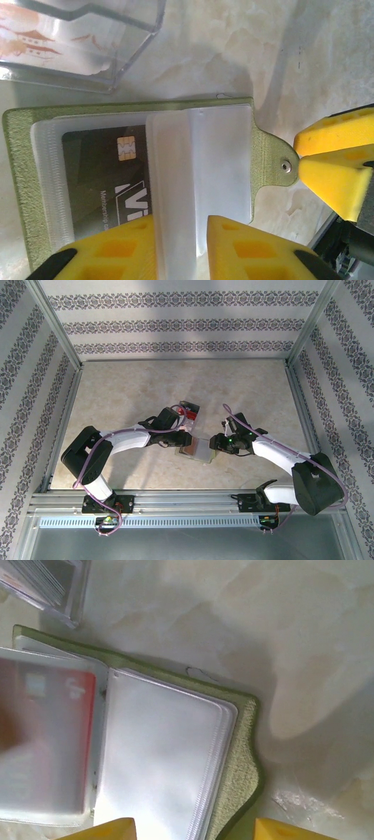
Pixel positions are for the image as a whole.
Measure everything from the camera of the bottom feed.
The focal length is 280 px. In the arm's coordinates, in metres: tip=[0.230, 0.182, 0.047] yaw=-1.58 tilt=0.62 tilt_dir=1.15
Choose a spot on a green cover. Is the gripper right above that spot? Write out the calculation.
Green cover: pixel (247, 758)
Spot straight below the gripper: (237, 793)
Offset right in the picture ~ 0.004 m
Offset up in the picture ~ 0.016 m
Picture right, in the arm's axes = (cos(yaw), sin(yaw)) = (cos(-1.58), sin(-1.58)) = (-0.009, -1.000)
Picture up, in the arm's axes = (-sin(yaw), cos(yaw)) = (1.000, -0.009)
Move = offset right * picture right + offset up * picture up = 0.004 * (-0.009, -1.000) + 0.016 * (1.000, -0.009) = (0.016, -0.004) m
Goal = tip + move = (0.230, 0.182) + (0.016, -0.004) = (0.246, 0.178) m
Length of the move = sqrt(0.016**2 + (-0.004)**2) = 0.016 m
Lined up (within 0.02 m)? 0.016 < 0.02, so yes
